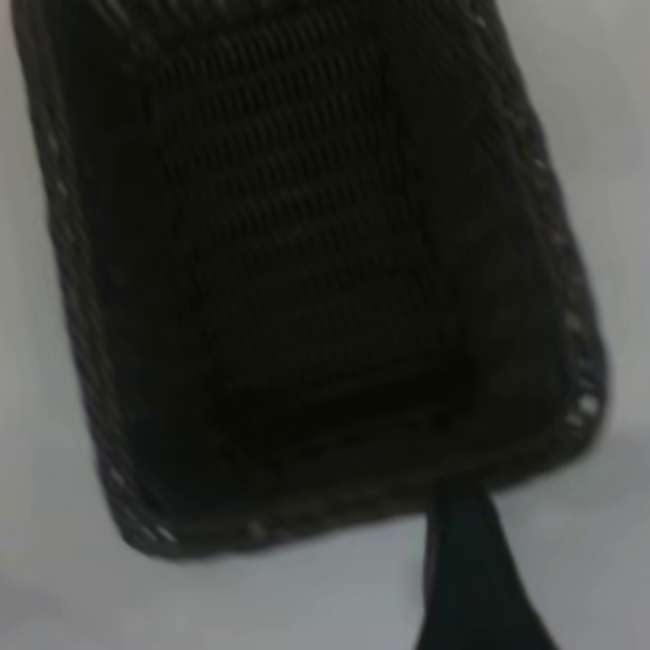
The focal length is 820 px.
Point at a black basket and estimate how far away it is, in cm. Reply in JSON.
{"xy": [327, 297], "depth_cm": 41.1}
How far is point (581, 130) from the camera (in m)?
0.411
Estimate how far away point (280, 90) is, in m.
0.432
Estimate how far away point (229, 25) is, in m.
0.442
